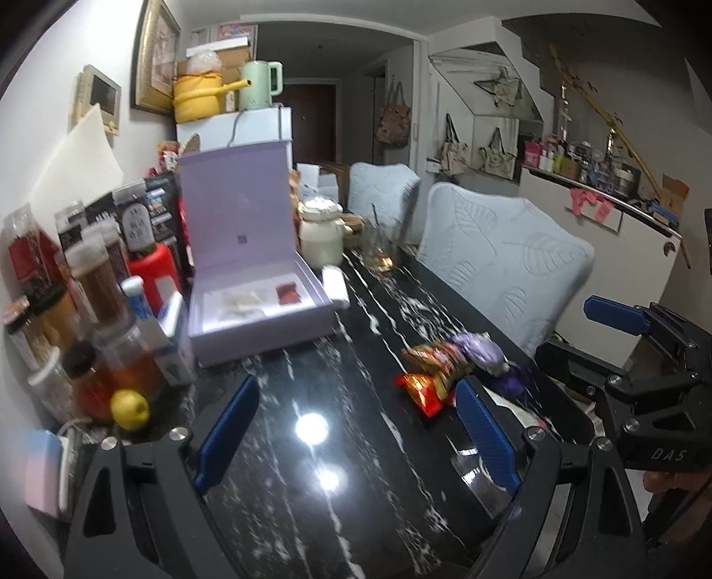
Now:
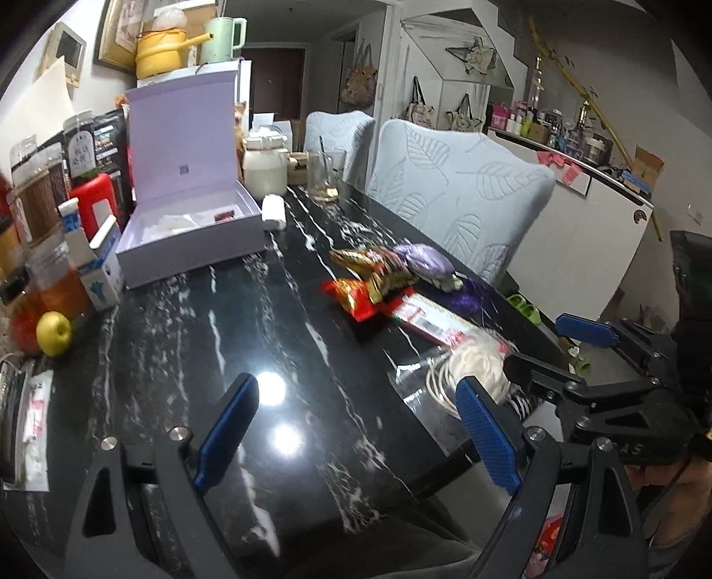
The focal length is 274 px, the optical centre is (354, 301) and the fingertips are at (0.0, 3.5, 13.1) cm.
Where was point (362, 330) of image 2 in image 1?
[429, 421]
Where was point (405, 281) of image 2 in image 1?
[463, 369]
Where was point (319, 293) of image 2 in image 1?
[391, 383]
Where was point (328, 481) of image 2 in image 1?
[405, 541]
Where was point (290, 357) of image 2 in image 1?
[371, 445]
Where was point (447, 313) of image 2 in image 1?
[497, 398]
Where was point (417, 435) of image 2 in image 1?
[471, 504]
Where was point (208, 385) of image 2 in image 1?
[301, 469]
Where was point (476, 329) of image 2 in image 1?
[520, 411]
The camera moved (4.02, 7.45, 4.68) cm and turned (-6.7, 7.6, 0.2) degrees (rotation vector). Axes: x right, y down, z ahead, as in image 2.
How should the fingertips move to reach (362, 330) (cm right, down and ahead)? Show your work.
Match in image 1: (429, 421)
Lens distortion: too large to triangulate
Depth ≈ 27.7 cm
Right of the camera = (x - centre x) * depth / focal length = (362 - 354) * 27.7 / 274 = 0.8 cm
Down from the camera = (y - centre y) * depth / focal length = (330 - 301) * 27.7 / 274 = 2.9 cm
Offset = (right, down, depth) - fingertips = (0.8, 2.9, 27.7) - (0.0, 3.5, 13.1) = (0.8, -0.6, 14.6) cm
Between the fingers? no
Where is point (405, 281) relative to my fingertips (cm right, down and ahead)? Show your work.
Match in image 1: (463, 369)
Lens distortion: too large to triangulate
Depth ≈ 31.3 cm
Right of the camera = (x - centre x) * depth / focal length = (405 - 354) * 31.3 / 274 = 5.8 cm
Down from the camera = (y - centre y) * depth / focal length = (281 - 301) * 31.3 / 274 = -2.3 cm
Offset = (right, down, depth) - fingertips = (5.8, -2.3, 31.3) - (0.0, 3.5, 13.1) = (5.8, -5.8, 18.2) cm
Between the fingers? no
